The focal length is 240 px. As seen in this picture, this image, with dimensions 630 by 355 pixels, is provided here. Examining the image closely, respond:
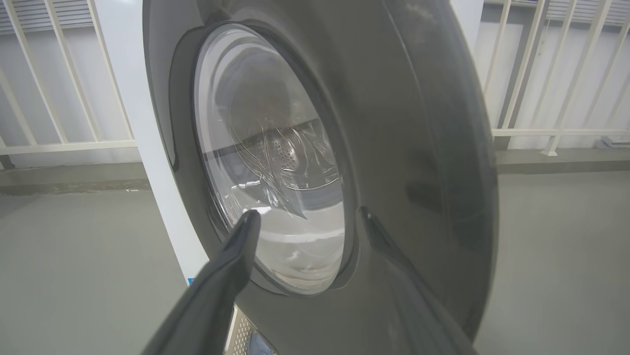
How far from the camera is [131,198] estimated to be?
112.5 cm

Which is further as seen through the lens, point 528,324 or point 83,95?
point 83,95

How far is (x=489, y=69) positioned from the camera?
1.22m

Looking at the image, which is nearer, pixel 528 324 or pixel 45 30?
pixel 528 324

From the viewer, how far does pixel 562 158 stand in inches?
50.26

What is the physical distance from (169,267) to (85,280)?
24.0cm

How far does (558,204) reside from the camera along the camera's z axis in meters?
1.03

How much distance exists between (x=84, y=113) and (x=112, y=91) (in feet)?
0.59

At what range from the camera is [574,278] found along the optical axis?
67.5 centimetres

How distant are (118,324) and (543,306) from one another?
1076mm

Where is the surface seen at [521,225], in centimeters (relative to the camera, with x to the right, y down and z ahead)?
(80.1, 20.8, 91.5)

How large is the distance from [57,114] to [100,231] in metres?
0.67

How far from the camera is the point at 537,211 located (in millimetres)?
995

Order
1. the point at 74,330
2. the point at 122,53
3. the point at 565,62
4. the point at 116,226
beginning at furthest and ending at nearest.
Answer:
the point at 565,62, the point at 116,226, the point at 74,330, the point at 122,53

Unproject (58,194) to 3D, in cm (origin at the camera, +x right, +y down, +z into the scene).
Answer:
(-126.4, 11.5, 116.8)

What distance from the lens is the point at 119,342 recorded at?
541 mm

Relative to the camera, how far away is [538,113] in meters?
1.25

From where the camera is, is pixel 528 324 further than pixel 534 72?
No

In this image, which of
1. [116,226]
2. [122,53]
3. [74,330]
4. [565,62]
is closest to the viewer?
[122,53]

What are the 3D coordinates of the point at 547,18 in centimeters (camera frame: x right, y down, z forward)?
(108.8, -70.9, 106.8)

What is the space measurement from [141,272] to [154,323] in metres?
0.21

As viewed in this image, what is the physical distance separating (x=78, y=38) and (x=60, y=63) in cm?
14.7

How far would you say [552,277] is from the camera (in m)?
0.68
